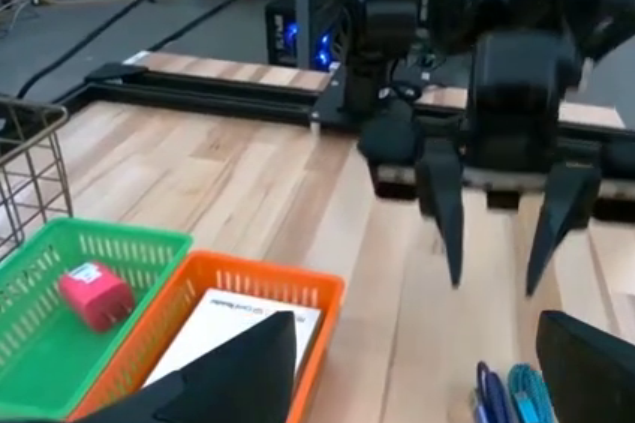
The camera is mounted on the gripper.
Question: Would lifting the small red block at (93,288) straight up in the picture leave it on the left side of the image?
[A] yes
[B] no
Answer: A

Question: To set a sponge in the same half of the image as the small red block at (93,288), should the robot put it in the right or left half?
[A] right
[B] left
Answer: B

